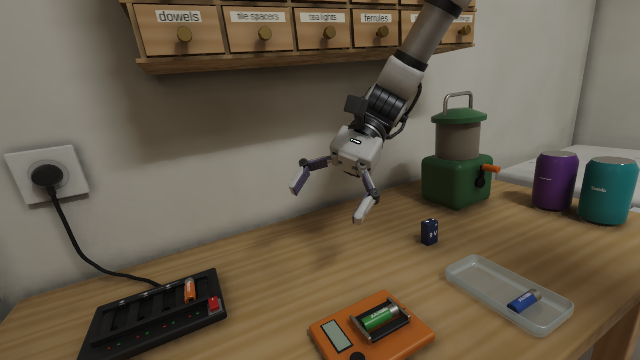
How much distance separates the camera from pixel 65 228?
45.9cm

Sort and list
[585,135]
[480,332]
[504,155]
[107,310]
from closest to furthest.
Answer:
[480,332] < [107,310] < [504,155] < [585,135]

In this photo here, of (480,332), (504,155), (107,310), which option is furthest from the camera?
(504,155)

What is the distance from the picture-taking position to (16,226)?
1.488ft

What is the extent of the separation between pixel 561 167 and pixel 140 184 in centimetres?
79.8

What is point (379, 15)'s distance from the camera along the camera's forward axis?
0.484m

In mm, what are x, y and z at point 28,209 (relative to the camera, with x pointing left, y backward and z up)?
(480, -455, -49)

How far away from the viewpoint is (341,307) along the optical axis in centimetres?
37.7

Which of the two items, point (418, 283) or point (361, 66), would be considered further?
point (361, 66)

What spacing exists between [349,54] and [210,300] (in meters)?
0.463

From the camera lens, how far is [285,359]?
0.312 m

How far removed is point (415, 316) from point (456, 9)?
41.1 centimetres

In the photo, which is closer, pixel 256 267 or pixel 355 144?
pixel 355 144

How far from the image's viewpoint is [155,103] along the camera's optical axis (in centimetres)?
50.0

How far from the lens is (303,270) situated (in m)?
0.465

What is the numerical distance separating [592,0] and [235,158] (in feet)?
4.714

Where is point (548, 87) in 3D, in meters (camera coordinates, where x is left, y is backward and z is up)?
(-0.862, -1.045, 0.349)

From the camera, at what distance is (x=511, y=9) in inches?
33.81

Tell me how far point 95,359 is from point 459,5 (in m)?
0.635

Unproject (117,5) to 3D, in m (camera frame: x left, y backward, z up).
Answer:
(0.327, -0.447, 0.282)

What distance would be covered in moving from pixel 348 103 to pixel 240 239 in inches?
14.99

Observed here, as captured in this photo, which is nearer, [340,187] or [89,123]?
[89,123]

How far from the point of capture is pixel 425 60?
16.85 inches
